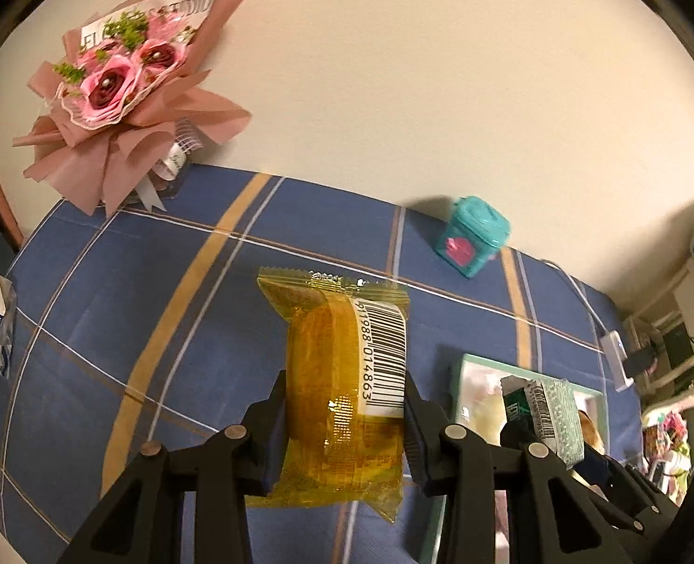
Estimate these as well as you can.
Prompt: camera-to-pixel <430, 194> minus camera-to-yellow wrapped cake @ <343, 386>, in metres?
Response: 0.345 meters

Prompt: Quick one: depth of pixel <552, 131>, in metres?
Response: 0.298 meters

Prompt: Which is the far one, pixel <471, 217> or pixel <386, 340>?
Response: pixel <471, 217>

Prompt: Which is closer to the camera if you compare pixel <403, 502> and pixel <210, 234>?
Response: pixel <403, 502>

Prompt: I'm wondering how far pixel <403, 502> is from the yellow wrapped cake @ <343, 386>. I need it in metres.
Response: 0.215 meters

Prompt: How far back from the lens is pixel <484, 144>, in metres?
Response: 0.352 meters

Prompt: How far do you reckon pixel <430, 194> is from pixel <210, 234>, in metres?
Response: 0.333 meters

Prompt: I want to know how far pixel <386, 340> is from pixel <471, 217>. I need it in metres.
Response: 0.302 meters

